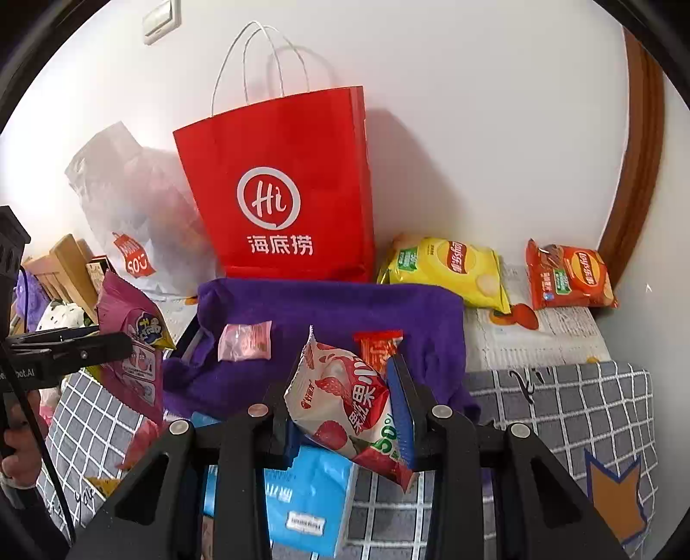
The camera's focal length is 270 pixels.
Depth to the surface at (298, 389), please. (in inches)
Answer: 3.5
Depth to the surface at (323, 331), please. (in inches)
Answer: 12.8
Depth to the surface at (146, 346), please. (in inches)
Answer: 5.6
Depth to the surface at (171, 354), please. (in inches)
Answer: 10.5
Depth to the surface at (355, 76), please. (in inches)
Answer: 10.1
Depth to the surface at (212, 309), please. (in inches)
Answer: 13.4
